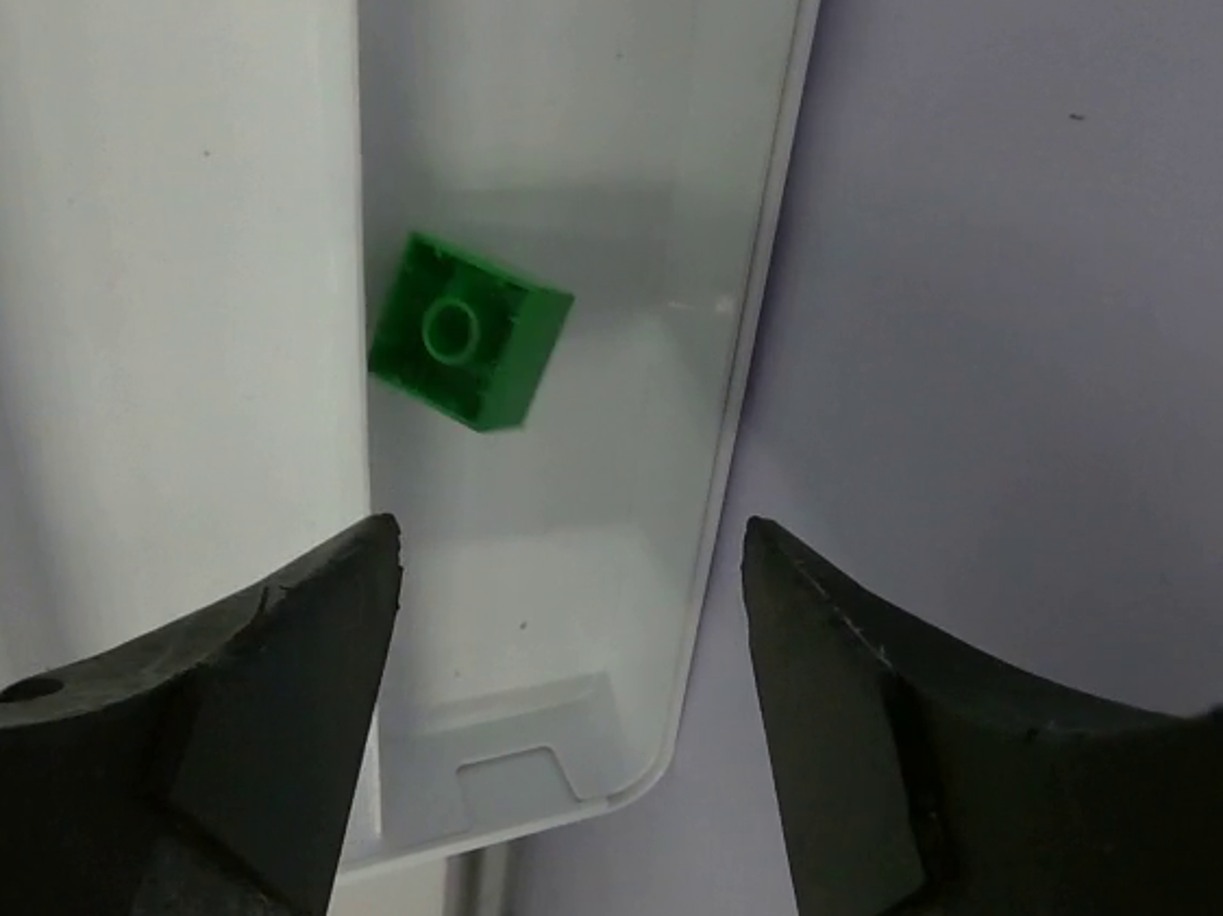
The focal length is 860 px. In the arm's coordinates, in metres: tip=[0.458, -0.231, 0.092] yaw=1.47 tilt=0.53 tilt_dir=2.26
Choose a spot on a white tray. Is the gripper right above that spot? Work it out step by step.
White tray: pixel (758, 238)
Where the gripper would land: (496, 421)
Gap right in the picture ≈ 0.057 m
Gap up in the picture ≈ 0.036 m
Picture right, in the arm's axes = (cos(yaw), sin(yaw)) = (cos(1.47), sin(1.47)) = (0.101, 0.995)
Picture up, in the arm's axes = (-sin(yaw), cos(yaw)) = (-0.995, 0.101)
Move = gap right × picture right + gap up × picture up = 0.057 × (0.101, 0.995) + 0.036 × (-0.995, 0.101) = (-0.030, 0.060) m
Goal = tip + move = (0.458, -0.231) + (-0.030, 0.060) = (0.428, -0.171) m
Length of the move = √((-0.030)² + 0.060²) = 0.067 m
Lined up (within 0.02 m)? 0.067 ≥ 0.02, so no
